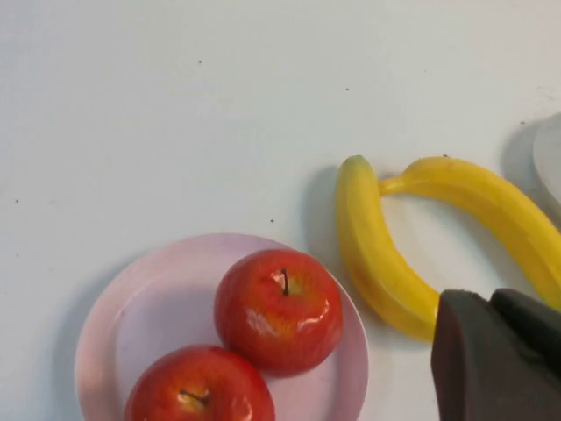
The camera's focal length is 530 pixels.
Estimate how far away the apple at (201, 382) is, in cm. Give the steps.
Physical span ≈ 6.6 cm
Opposite edges: (137, 382), (264, 382)
Apparent span = 264 - 137 = 127 px
Distance = focal length × physical span / apparent span = 530 × 6.6 / 127 = 27.5 cm
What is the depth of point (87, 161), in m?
0.455
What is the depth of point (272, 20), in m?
0.596
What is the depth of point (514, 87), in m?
0.547
